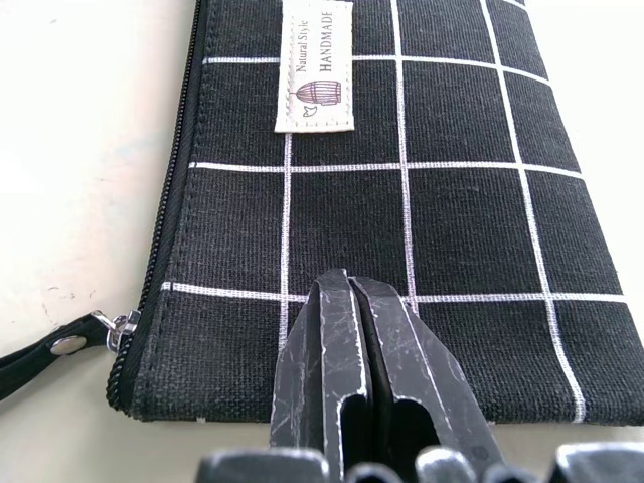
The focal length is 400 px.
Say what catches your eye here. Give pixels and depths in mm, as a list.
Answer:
- small white label (313, 76): 136 mm

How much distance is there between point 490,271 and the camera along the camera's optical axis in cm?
11.2

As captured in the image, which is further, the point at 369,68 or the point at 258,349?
the point at 369,68

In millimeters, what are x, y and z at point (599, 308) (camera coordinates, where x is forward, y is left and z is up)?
(109, -78, -19)

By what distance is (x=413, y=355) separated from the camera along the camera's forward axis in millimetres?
65

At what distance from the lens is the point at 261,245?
114mm

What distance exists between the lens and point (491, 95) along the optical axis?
13.4 cm

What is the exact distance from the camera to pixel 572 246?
116 mm

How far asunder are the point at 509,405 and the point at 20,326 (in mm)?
134

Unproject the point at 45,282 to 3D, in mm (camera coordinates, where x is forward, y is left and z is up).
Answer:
(121, 83, -13)

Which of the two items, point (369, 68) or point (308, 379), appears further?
point (369, 68)

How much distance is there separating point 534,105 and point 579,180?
0.100ft

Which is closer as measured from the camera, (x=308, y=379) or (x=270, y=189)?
(x=308, y=379)

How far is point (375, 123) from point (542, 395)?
0.293ft

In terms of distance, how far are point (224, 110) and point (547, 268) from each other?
109mm

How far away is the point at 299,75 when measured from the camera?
136 mm

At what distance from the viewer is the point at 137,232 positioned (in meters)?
0.132

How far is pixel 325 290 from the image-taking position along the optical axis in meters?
0.078
